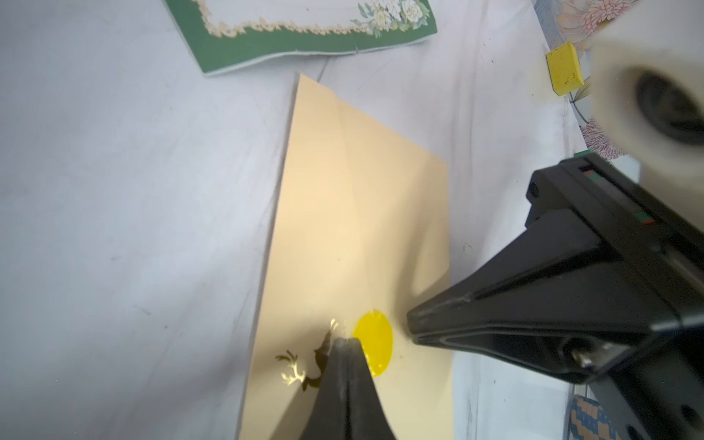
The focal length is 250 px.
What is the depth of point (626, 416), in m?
0.089
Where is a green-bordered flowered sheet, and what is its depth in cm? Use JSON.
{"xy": [304, 41], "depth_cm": 11.2}
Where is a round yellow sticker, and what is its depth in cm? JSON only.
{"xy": [375, 342], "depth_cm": 10.8}
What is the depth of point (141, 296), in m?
0.066
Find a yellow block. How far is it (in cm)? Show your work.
Position in the image: (564, 68)
Edge pixels: (558, 46), (570, 92)
Apparent size = sqrt((570 - 558)^2 + (92 - 46)^2) = 48 px
Actual size: about 6.8 cm
Depth = focal length * actual size / apparent size = 250 * 6.8 / 48 = 35.4 cm
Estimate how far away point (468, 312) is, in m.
0.094
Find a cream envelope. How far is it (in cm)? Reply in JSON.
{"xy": [361, 228], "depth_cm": 11.3}
